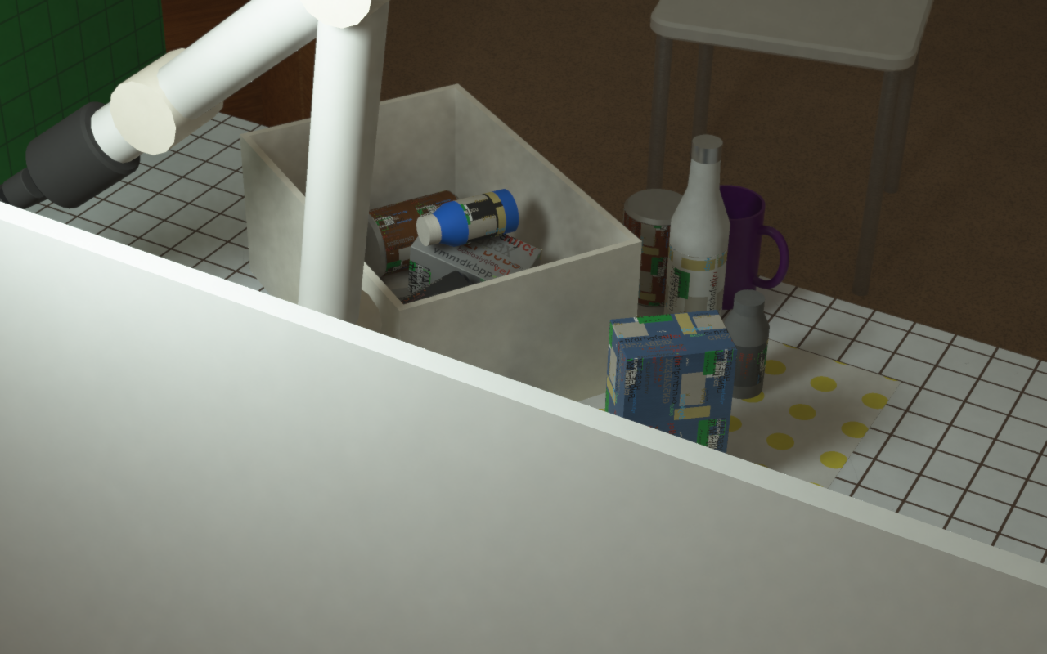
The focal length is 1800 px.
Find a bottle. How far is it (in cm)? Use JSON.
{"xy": [469, 219], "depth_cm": 180.9}
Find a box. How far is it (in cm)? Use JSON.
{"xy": [673, 374], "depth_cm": 160.3}
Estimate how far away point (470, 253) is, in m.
1.841
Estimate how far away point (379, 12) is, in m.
1.395
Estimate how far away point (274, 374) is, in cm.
131.1
